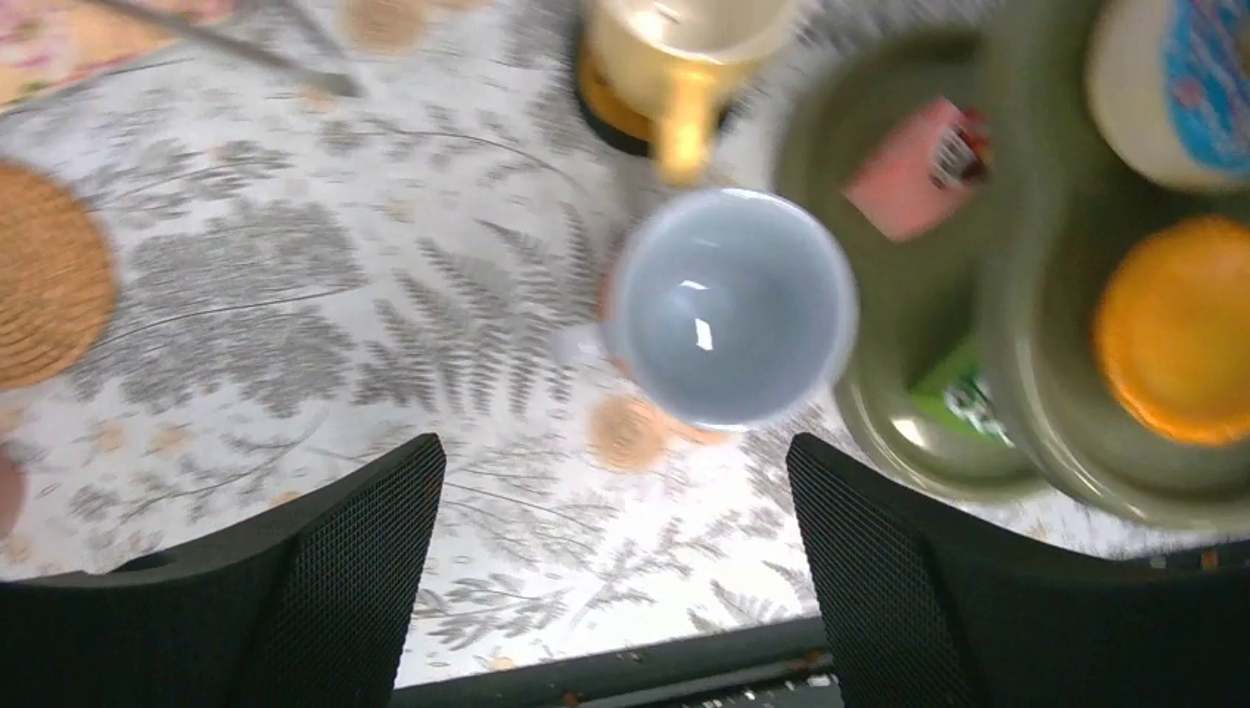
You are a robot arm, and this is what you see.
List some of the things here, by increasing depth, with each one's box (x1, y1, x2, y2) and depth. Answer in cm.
white blue container: [1086, 0, 1250, 192]; 17.1 cm
orange lid: [1094, 215, 1250, 447]; 18.8 cm
green tray: [977, 0, 1250, 532]; 19.5 cm
yellow mug: [585, 0, 799, 187]; 22.0 cm
round woven coaster: [0, 161, 115, 389]; 29.0 cm
green candy wrapper: [911, 339, 1014, 447]; 30.5 cm
light blue cup: [553, 189, 859, 431]; 30.5 cm
metal utensil: [84, 0, 363, 97]; 30.7 cm
round woven coaster: [590, 395, 669, 472]; 32.8 cm
green tray: [774, 28, 1044, 502]; 33.4 cm

